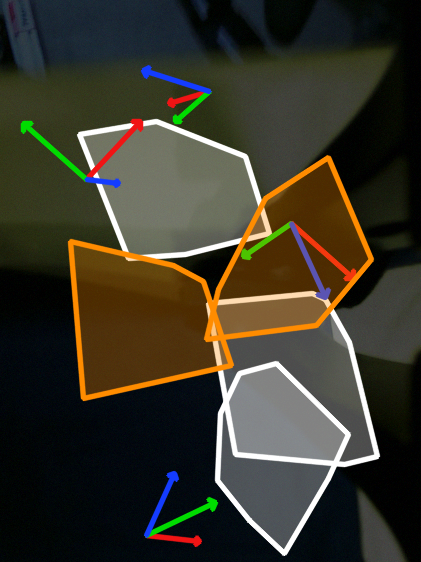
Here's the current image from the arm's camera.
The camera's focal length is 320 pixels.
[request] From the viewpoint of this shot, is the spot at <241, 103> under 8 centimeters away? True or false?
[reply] False
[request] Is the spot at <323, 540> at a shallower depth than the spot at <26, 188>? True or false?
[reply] False
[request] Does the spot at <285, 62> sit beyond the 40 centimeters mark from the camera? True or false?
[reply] False
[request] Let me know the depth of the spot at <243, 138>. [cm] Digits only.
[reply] 17.9
